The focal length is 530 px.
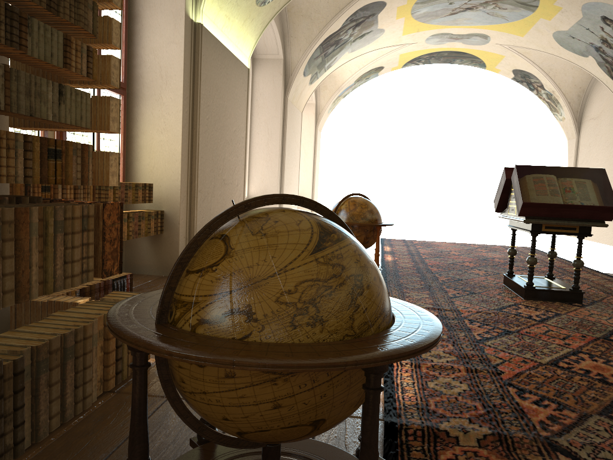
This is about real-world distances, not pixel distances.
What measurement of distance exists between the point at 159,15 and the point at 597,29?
13.6m

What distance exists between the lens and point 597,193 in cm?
734

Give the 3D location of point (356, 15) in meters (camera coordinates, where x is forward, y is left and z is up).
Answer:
(15.50, -1.46, 6.56)

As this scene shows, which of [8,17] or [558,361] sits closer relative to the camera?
[8,17]

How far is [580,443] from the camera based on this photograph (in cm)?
315

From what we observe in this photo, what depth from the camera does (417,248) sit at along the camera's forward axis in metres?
14.2

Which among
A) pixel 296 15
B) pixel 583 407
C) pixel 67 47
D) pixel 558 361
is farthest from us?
pixel 296 15

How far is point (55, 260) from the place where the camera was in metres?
3.52

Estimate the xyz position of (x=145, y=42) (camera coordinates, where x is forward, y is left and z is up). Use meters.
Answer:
(8.06, 2.45, 3.01)

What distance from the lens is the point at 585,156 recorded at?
21.6 m

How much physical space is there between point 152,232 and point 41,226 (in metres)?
4.56

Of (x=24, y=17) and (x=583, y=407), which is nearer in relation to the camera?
(x=24, y=17)

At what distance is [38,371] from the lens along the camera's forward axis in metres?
2.83

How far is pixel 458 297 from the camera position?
7580 millimetres

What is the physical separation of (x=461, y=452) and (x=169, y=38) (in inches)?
283

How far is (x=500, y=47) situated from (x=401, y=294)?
16.5 metres

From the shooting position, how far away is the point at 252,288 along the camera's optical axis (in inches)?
67.1

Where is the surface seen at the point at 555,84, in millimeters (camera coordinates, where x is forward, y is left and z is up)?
(21514, -10106, 6315)

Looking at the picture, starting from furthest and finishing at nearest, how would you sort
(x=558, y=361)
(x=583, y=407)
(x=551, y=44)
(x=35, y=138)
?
(x=551, y=44) → (x=558, y=361) → (x=583, y=407) → (x=35, y=138)

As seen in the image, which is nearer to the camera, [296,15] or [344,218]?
[344,218]

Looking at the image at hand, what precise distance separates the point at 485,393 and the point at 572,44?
1728cm

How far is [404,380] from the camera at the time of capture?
4.12 meters

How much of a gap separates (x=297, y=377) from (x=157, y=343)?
17.7 inches
